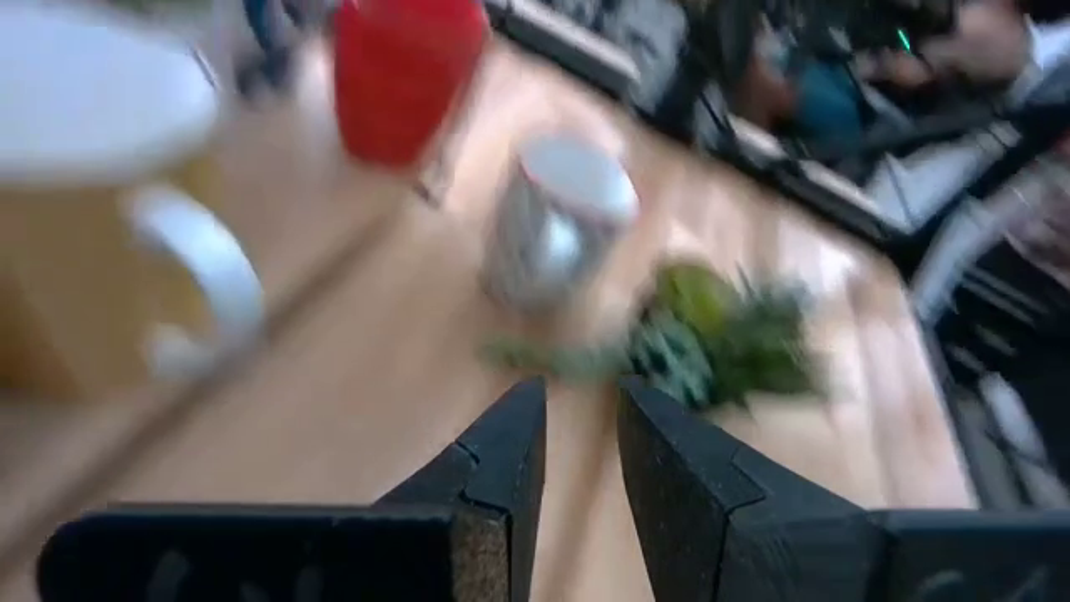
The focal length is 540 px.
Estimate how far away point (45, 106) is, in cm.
13.8
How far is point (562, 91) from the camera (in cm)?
67.2
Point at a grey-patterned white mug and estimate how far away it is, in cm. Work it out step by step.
Location: (559, 226)
Opposite edges: (500, 204), (609, 246)
Apparent size = sqrt((609 - 500)^2 + (246 - 204)^2) = 117 px
Real size: about 7.4 cm
Distance from the camera = focal length * real size / apparent size = 540 * 7.4 / 117 = 34.2 cm
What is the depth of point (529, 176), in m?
0.315
